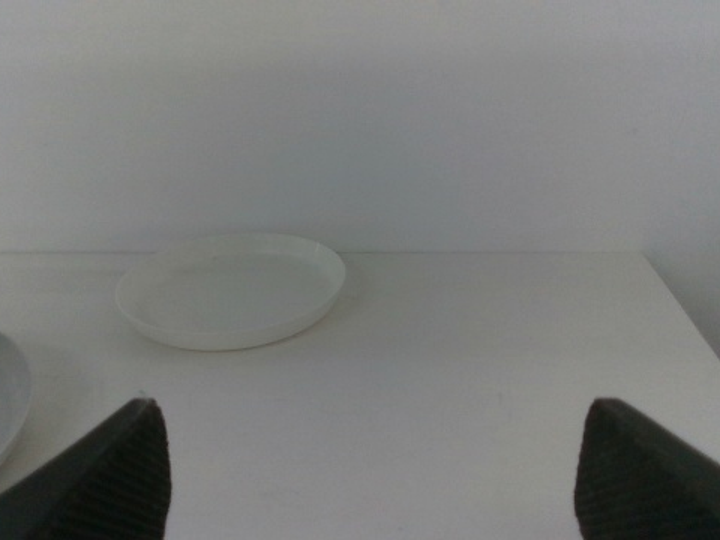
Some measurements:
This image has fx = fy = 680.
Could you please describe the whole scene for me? A plain white surface with pale walls behind it and to the right holds a shallow, round white dish towards the back left. Part of another pale, rounded object is visible at the left edge. Two dark gripper fingers reach in from the bottom corners, and much of the surface is empty.
Okay, pixel [195, 293] versus pixel [381, 426]: which one's closer to the camera? Pixel [381, 426].
which one closer to camera, pixel [114, 482] or pixel [495, 51]? Pixel [114, 482].
Looking at this photo, what's the depth of the white bowl at [234, 290]? 22.6 inches.
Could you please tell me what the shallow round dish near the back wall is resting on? It is resting on a flat white surface.
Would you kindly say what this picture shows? It shows a shallow white round dish on a white surface, with part of another rounded object at the left edge and two dark gripper fingers at the bottom.
What is the distance between pixel [381, 426] and the white bowl at [234, 290], measured point to point? 8.6 inches.
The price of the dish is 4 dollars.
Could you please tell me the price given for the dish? 4 dollars
